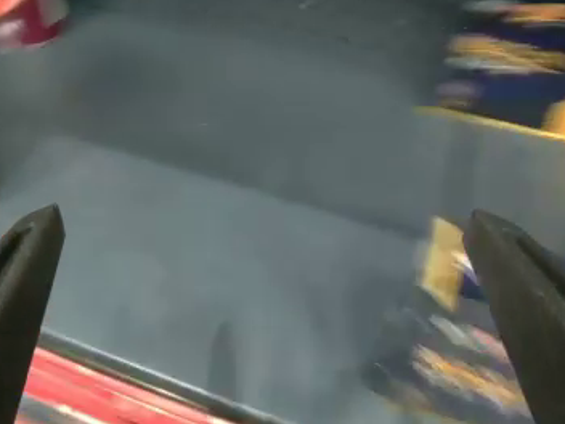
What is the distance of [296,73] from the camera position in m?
0.41

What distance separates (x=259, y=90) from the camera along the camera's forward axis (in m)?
0.40

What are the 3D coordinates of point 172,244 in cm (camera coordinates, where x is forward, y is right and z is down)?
(31.8, -6.8, 2.0)

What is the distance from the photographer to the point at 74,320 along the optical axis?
286 mm

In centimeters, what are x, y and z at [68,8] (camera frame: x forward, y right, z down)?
(44.5, -18.5, -17.5)

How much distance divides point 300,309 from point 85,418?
0.14 m

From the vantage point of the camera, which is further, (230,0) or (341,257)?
(230,0)

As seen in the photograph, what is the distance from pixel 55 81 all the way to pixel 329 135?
0.21 metres

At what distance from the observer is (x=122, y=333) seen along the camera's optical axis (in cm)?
28.4

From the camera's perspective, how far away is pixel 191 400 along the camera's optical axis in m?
0.27

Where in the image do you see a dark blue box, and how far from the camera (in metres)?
(471, 373), 0.221 metres

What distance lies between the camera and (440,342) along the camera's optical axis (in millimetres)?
218

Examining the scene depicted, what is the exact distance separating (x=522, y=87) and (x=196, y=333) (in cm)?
25.8

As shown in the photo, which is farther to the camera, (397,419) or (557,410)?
(397,419)

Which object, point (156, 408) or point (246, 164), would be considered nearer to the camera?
point (156, 408)

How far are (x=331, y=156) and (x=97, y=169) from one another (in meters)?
0.16

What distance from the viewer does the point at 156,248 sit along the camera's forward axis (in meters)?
0.32

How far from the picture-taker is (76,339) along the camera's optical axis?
280 millimetres
